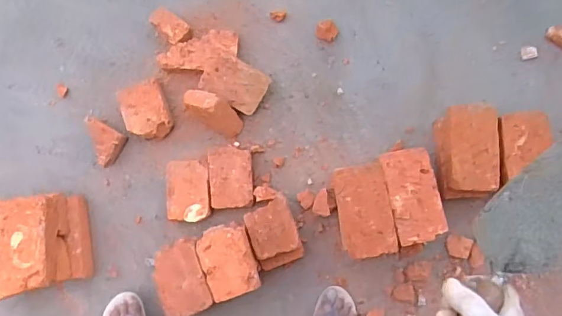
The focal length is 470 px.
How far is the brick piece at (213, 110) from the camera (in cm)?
115.0
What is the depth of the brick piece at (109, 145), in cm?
118.7
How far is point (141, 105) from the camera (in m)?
1.135
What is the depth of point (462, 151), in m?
1.036
